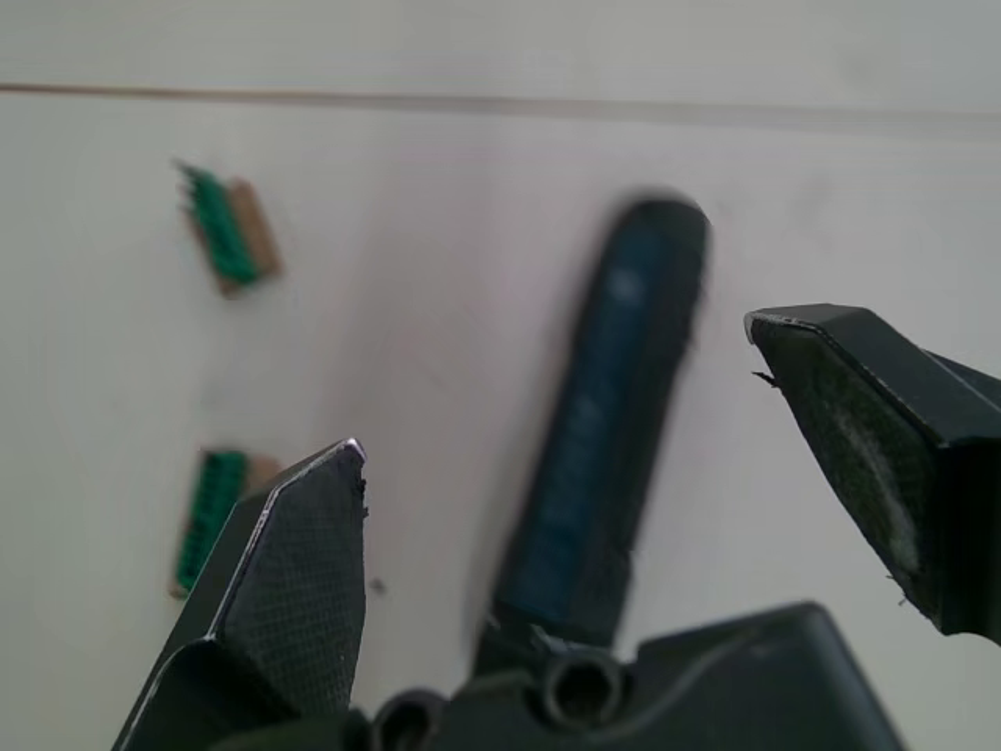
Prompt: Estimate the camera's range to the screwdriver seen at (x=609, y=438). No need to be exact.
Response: Estimated at 18 cm.

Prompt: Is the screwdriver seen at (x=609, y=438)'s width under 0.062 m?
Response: yes

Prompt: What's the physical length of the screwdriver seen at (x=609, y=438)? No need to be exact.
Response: 14 cm or so.

